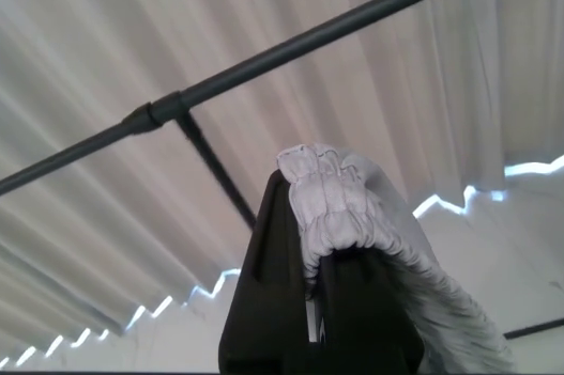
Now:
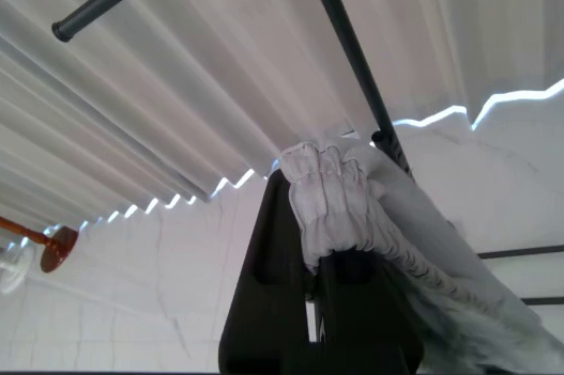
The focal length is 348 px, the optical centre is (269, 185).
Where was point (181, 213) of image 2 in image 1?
[89, 350]
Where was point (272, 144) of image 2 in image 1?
[189, 272]
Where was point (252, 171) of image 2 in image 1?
[170, 298]
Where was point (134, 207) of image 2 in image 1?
[32, 350]
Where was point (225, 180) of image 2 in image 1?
[142, 308]
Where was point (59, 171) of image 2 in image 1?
out of view
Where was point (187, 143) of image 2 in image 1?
[101, 273]
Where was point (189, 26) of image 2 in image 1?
[108, 165]
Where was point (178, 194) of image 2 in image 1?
[88, 329]
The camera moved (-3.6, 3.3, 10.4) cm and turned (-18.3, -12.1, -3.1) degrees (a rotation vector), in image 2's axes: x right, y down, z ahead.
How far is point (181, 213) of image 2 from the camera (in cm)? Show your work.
Match in image 1: (89, 350)
Lens distortion: small
Corrected for the turn = (89, 350) rotated by (18.3, 12.1, 3.1) degrees = (181, 214)
Disparity in y = 214 - 213 = 1 px, too small to triangulate
Depth by eye: about 202.6 cm
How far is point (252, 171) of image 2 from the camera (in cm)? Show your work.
Match in image 1: (170, 298)
Lens distortion: small
Corrected for the turn = (170, 298) rotated by (18.3, 12.1, 3.1) degrees = (247, 178)
Disparity in y = 178 - 171 = 7 px, too small to triangulate
Depth by eye: about 185.5 cm
